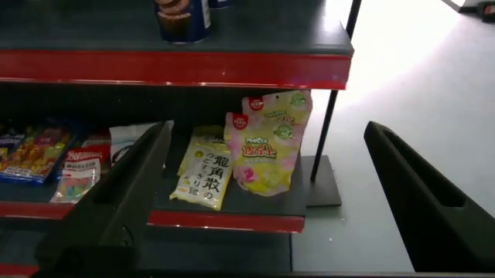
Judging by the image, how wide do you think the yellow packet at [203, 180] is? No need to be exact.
12 centimetres

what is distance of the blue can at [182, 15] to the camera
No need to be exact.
30 centimetres

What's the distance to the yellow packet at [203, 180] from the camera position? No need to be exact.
66 centimetres

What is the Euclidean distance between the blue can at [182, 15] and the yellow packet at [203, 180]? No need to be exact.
44 centimetres

